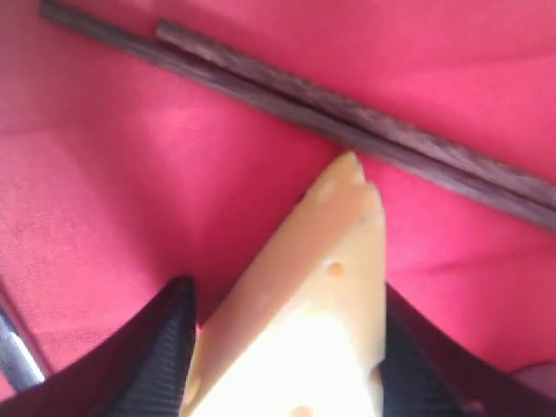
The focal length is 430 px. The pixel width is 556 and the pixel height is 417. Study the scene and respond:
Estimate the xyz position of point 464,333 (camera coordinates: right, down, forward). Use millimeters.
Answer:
(57, 43, 132)

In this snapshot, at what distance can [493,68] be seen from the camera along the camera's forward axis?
0.10 metres

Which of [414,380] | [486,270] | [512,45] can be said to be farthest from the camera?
[486,270]

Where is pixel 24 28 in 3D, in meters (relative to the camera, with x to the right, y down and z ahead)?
(-0.054, -0.035, 0.093)

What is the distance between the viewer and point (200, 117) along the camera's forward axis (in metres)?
0.10

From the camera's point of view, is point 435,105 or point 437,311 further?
point 437,311

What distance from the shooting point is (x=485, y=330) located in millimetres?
132

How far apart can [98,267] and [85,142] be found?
0.03 metres

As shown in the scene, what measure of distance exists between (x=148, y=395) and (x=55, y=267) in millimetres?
53

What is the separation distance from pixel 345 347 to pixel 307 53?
0.216 ft

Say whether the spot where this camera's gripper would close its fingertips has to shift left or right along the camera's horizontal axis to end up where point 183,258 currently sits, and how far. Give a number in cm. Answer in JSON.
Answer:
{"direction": "left", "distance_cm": 2.7}

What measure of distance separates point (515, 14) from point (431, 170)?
0.04 m

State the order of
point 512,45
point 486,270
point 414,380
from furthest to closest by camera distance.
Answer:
point 486,270, point 512,45, point 414,380

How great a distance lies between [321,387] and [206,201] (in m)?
0.05

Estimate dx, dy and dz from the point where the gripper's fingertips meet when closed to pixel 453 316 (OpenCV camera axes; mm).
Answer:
(52, 4, 9)

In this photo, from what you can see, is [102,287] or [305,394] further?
[102,287]

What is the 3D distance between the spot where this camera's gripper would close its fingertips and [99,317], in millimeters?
51

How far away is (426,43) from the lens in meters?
0.10

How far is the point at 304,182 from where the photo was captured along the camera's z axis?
0.360 ft

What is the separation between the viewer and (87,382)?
0.07 m

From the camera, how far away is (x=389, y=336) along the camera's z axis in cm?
9.3

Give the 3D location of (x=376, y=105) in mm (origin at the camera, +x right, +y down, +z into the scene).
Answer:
(24, -21, 104)

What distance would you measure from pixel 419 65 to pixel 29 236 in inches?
4.17

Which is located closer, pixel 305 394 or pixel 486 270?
pixel 305 394

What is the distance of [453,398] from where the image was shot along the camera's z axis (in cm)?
6.6

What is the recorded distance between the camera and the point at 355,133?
0.10m
